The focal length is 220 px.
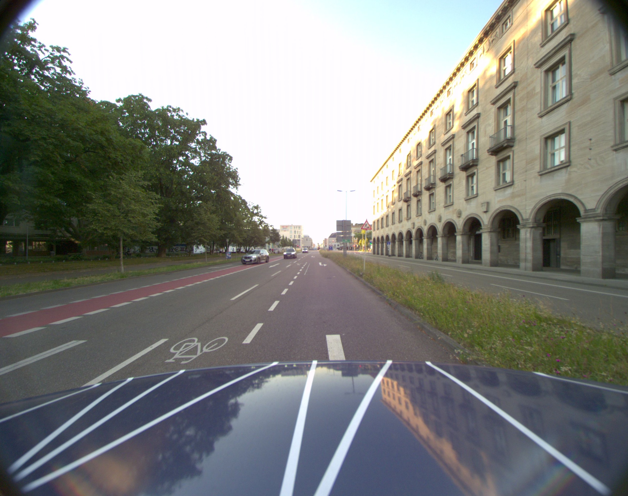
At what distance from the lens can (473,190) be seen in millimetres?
21463

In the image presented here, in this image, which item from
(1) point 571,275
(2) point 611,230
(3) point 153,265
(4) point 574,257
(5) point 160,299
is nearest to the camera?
(5) point 160,299

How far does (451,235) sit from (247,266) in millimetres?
26736

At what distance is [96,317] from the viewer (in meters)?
5.76

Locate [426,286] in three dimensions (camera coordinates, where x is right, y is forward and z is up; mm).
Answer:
(3878, 7715, -1244)

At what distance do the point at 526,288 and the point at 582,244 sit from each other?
620 cm

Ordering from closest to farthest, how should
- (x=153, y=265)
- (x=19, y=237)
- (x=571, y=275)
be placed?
(x=571, y=275), (x=153, y=265), (x=19, y=237)

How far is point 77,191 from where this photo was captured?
12405 millimetres

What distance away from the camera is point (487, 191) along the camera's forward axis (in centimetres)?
1900

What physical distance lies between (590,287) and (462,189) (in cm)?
1445

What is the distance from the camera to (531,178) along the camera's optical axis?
593 inches

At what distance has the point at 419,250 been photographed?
1306 inches

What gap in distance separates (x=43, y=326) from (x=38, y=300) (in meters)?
5.07

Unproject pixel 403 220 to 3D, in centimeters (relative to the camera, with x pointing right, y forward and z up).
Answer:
(1514, 3767, 517)

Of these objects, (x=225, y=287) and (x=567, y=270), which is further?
(x=567, y=270)

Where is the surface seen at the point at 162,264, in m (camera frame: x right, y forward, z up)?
(-16.10, 23.21, -1.49)

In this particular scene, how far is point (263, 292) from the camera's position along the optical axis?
8518mm

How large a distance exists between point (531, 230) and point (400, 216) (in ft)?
82.0

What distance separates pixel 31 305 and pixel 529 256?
1010 inches

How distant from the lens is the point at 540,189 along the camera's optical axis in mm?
14488

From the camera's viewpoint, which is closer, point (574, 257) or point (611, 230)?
point (611, 230)

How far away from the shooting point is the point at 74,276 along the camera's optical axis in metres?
13.9
